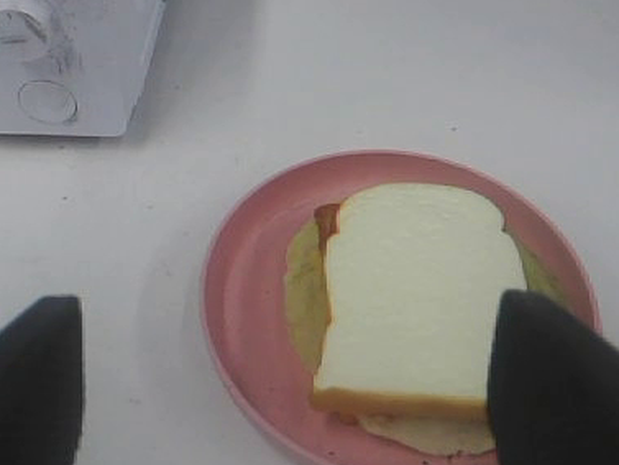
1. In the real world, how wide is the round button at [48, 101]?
Approx. 3.5 cm
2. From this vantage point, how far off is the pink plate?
Approx. 42.5 cm
